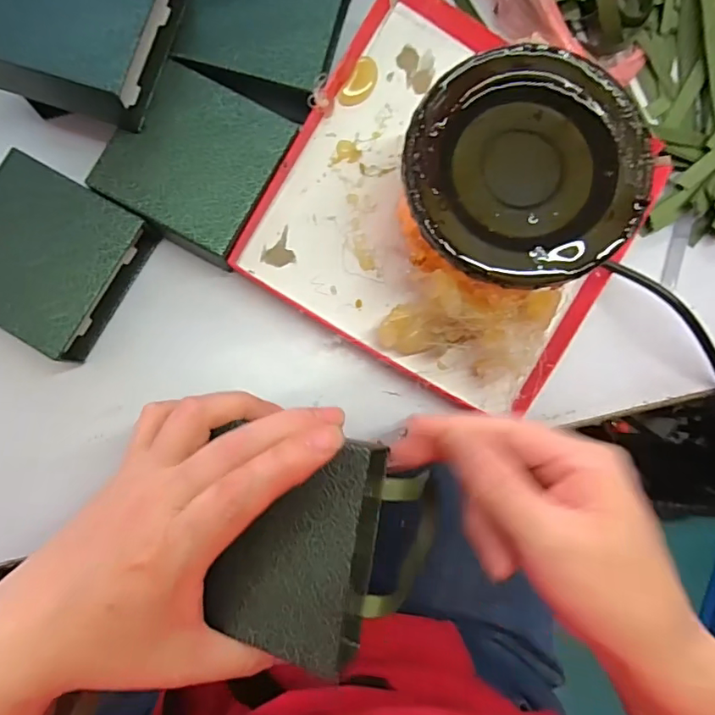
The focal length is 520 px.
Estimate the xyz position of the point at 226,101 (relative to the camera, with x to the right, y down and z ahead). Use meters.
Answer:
(-0.077, -0.150, 0.289)

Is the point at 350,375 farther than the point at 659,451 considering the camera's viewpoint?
No

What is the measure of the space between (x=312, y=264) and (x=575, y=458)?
0.177m

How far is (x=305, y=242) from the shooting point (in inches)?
12.43

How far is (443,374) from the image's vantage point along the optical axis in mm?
321

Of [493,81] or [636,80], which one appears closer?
[493,81]

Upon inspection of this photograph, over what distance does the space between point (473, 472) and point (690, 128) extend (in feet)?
0.895

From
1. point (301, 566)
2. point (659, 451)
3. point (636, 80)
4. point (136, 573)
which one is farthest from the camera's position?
point (659, 451)

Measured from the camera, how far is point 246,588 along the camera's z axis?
22.5 cm

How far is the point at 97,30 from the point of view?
0.248 m

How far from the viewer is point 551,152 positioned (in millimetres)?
263

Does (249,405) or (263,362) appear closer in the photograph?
(249,405)

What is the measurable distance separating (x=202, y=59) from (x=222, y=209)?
0.302 feet

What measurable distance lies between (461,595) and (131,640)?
306 millimetres

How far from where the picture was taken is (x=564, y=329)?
1.063ft

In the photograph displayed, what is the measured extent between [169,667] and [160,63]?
312 millimetres

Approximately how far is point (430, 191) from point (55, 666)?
0.854 feet

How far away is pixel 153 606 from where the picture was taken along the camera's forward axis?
196 mm

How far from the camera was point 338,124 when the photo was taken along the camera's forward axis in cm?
31.6

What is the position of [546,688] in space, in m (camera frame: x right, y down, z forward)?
(0.143, 0.254, 0.421)

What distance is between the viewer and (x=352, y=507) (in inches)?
8.52

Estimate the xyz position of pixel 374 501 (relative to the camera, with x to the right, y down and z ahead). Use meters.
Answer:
(0.007, 0.068, 0.249)

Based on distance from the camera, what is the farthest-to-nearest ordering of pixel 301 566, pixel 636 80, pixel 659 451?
1. pixel 659 451
2. pixel 636 80
3. pixel 301 566
